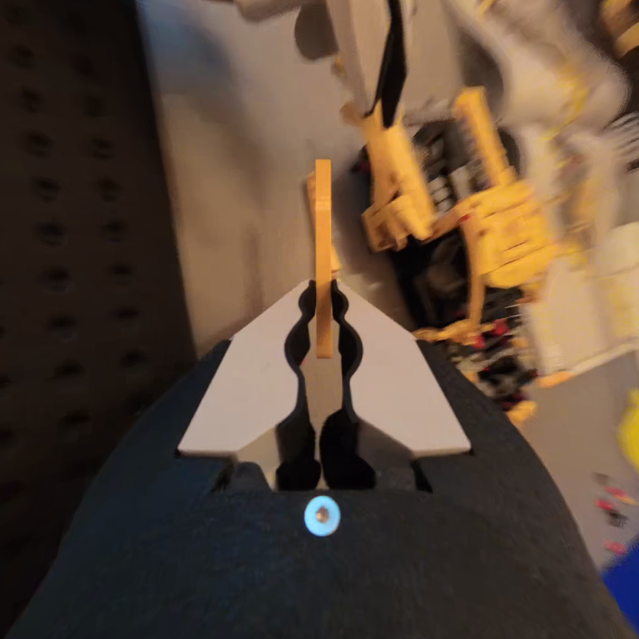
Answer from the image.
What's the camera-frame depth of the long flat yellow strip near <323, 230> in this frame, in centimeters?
15 cm
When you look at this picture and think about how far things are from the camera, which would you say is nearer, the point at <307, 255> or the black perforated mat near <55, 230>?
The black perforated mat near <55, 230>
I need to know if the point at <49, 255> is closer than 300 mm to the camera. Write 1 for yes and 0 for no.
1
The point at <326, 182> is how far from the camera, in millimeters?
149 mm
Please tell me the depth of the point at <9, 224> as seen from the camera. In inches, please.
5 in
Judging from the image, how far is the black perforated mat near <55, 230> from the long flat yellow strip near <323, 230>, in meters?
0.12 m
